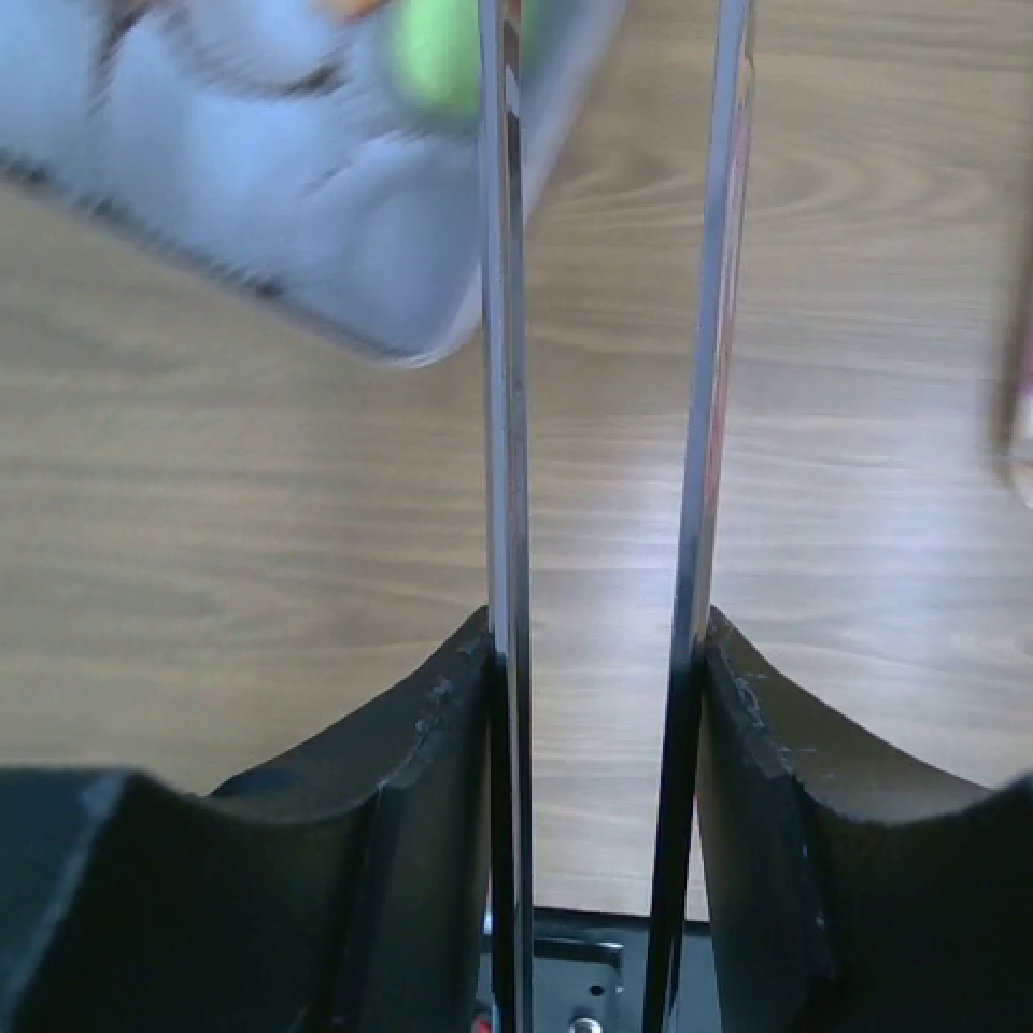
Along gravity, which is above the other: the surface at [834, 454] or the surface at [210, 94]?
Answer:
surface at [210, 94]
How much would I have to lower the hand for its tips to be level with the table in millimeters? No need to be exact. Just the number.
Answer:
161
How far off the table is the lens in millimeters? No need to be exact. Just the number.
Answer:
300
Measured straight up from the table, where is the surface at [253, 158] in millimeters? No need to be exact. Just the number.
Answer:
29
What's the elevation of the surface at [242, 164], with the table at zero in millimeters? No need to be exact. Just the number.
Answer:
30
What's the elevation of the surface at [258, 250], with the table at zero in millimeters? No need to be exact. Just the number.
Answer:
30
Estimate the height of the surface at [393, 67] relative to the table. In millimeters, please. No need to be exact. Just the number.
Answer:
28
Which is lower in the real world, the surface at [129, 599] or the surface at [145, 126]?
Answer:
surface at [129, 599]
